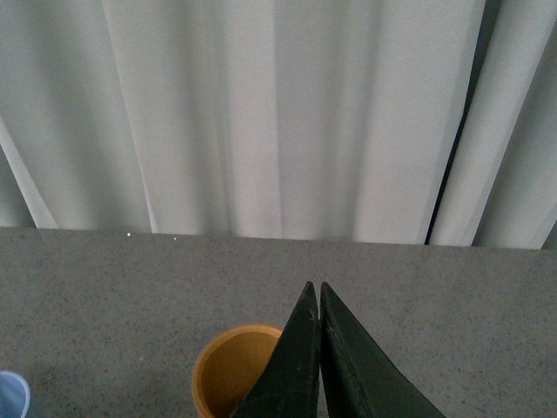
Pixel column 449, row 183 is 100 mm above the work surface.
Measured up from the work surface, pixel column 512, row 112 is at 217 mm.
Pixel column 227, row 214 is 25 mm above the work surface.
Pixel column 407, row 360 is 0 mm above the work surface.
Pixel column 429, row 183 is 112 mm above the work surface.
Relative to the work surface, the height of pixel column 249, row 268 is 0 mm.
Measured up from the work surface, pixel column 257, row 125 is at 195 mm.
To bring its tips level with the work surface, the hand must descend 273 mm.
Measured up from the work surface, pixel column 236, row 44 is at 293 mm.
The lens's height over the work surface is 347 mm.
